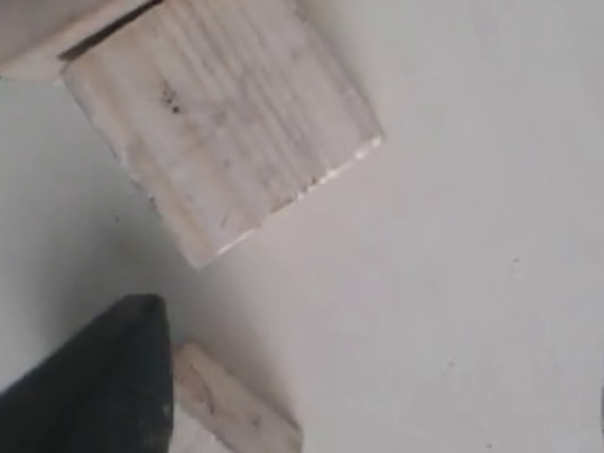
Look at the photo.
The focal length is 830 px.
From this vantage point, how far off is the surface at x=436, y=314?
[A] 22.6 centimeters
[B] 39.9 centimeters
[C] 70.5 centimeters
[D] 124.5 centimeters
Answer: [A] 22.6 centimeters
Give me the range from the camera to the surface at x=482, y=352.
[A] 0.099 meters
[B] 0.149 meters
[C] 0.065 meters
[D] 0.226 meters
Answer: [D] 0.226 meters
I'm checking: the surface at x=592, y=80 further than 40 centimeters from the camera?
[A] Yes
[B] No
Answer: [B] No
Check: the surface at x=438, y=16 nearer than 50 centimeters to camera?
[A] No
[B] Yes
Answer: [B] Yes
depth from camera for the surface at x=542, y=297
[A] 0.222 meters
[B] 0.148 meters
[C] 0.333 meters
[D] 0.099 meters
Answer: [A] 0.222 meters
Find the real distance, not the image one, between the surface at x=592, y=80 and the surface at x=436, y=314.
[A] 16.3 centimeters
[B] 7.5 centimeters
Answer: [B] 7.5 centimeters
